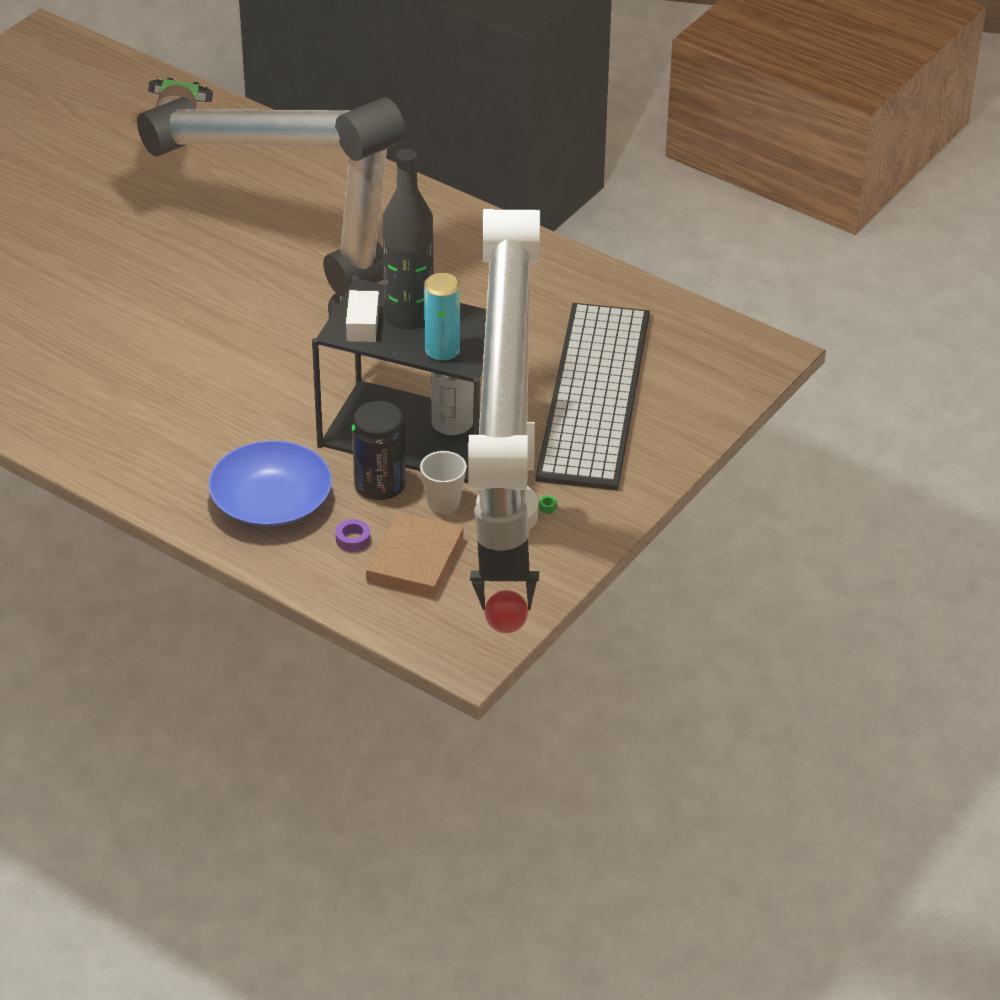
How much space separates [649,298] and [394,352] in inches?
24.26

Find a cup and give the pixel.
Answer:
(443, 480)

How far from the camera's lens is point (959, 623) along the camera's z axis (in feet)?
16.986

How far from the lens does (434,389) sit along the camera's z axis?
170.44 inches

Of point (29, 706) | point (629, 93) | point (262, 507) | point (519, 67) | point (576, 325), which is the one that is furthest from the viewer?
point (629, 93)

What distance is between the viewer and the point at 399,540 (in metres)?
4.182

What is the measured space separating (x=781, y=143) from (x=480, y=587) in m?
2.470

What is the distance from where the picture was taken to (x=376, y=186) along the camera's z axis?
4352mm

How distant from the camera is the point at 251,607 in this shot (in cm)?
519.2

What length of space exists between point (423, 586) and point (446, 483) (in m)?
0.179

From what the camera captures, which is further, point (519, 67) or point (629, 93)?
point (629, 93)

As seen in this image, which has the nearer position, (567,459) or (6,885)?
(567,459)

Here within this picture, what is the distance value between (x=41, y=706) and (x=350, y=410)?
975 mm

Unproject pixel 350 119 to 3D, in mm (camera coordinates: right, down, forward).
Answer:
(-229, -582, 4242)

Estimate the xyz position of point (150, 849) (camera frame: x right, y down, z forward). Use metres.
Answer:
(-0.601, 0.601, 4.764)

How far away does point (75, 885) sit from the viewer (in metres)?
4.706

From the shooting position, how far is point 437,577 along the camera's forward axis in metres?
4.124

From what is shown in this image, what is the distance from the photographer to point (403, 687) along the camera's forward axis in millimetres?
5046

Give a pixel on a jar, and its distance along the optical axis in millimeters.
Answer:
[379,450], 4203 millimeters
